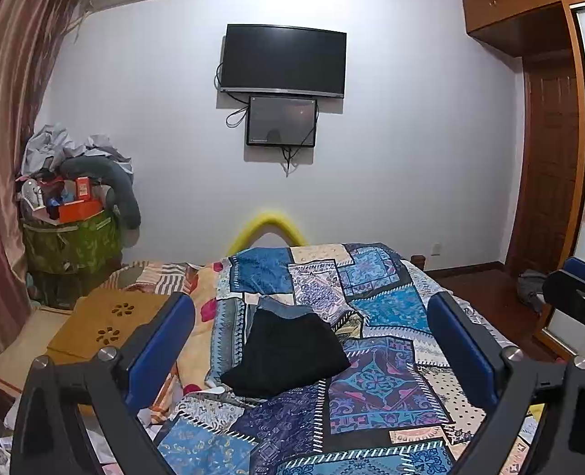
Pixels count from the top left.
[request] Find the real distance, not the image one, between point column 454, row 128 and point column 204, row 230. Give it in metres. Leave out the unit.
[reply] 1.90
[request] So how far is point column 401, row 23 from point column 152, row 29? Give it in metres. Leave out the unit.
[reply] 1.67
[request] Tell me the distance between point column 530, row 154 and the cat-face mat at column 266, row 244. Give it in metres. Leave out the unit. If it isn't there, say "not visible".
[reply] not visible
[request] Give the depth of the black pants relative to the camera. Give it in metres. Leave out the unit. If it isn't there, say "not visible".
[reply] 0.57
